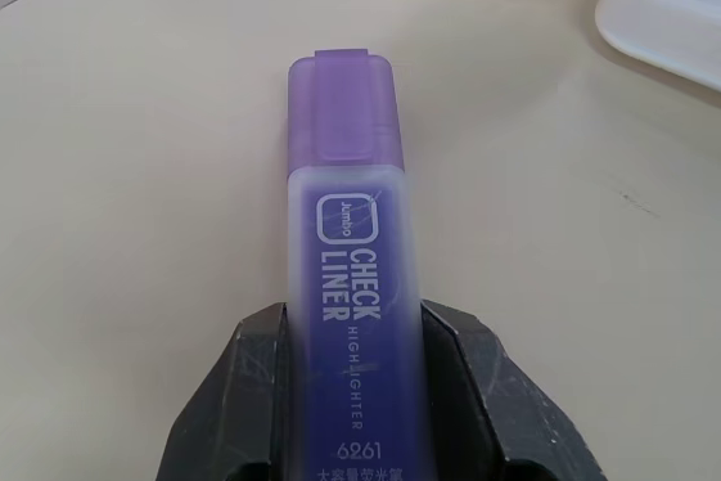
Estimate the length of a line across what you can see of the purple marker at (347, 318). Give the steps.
Real size ≈ 2.2 cm
Opposite edges: (289, 318), (420, 318)
Size in pixels = 420 - 289 = 131 px
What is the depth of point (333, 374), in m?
0.08
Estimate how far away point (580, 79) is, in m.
0.13
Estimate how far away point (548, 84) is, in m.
0.13
